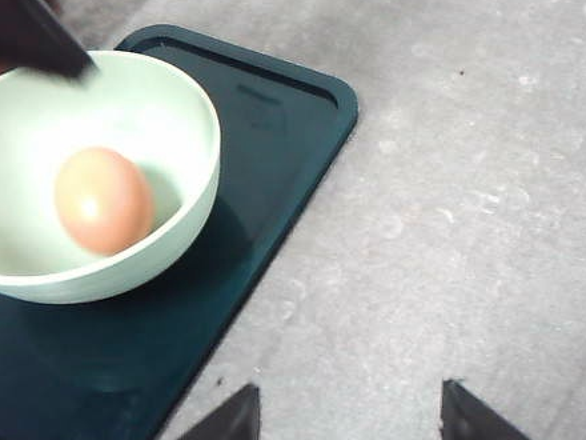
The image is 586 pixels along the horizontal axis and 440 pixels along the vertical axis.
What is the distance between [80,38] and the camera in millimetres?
419

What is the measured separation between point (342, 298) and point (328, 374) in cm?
4.0

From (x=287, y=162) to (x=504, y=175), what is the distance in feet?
0.40

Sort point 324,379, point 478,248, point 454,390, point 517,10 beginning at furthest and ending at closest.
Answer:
point 517,10
point 478,248
point 324,379
point 454,390

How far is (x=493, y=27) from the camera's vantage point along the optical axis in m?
0.40

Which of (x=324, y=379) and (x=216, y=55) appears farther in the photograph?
(x=216, y=55)

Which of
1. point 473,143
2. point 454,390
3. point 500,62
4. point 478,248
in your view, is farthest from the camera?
point 500,62

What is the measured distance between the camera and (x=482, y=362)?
267 millimetres

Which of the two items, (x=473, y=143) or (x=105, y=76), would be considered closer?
(x=105, y=76)

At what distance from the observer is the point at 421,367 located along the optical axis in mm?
268

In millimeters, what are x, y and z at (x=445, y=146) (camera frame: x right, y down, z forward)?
(88, -43, 343)

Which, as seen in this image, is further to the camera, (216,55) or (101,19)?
(101,19)

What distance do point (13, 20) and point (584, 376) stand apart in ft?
0.83

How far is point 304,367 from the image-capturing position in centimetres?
27.4

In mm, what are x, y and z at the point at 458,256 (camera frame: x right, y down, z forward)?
(84, 18, 300)

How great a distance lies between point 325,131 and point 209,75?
8.8 centimetres

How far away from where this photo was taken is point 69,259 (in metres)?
0.31

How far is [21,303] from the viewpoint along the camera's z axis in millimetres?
303

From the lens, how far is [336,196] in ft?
1.08

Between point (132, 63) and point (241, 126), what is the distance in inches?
2.84

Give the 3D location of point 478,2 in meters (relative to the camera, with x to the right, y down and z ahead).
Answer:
(0.127, -0.149, 0.414)

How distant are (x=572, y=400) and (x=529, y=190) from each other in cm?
11.7

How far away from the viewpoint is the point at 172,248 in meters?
0.26
